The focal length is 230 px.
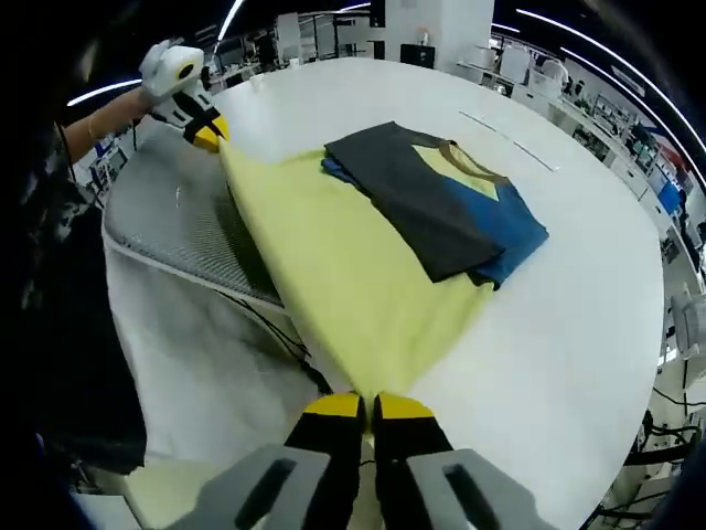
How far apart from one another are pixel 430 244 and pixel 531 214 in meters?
0.18

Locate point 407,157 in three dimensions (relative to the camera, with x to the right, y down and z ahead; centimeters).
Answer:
(6.5, -19.4, 31.7)

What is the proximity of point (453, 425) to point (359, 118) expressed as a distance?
0.54 meters

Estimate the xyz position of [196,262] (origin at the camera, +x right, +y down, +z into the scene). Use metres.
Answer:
(-0.134, -0.017, 0.150)

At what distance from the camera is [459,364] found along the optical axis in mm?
179

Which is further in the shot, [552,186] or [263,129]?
[263,129]

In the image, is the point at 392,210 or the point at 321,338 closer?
the point at 321,338

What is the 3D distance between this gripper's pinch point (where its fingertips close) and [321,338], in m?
0.04

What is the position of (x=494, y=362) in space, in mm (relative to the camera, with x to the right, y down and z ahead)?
(117, 71, 178)

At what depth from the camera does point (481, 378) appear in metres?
0.17

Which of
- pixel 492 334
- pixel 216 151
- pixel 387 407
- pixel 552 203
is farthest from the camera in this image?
pixel 552 203

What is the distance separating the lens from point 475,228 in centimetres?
24.6

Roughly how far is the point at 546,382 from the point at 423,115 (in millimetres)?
556

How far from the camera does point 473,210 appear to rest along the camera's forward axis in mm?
261

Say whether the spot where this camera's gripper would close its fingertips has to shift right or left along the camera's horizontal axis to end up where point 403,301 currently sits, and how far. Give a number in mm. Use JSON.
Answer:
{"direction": "right", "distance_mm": 23}

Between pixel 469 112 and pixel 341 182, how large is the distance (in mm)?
504

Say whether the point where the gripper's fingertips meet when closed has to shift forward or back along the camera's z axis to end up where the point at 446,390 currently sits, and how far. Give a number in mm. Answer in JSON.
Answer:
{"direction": "forward", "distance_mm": 42}

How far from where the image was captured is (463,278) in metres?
0.22

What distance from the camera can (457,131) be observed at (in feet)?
1.27

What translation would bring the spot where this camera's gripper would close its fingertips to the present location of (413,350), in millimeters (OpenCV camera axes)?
(28, 0, 57)

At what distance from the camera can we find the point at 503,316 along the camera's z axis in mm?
198

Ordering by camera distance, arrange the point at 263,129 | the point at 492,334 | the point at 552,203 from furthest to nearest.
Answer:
the point at 263,129, the point at 552,203, the point at 492,334

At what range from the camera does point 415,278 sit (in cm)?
21.7

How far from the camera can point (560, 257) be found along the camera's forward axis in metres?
0.23

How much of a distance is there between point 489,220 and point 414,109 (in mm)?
397

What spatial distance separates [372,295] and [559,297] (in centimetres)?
22.6

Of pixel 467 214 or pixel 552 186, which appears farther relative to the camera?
pixel 552 186
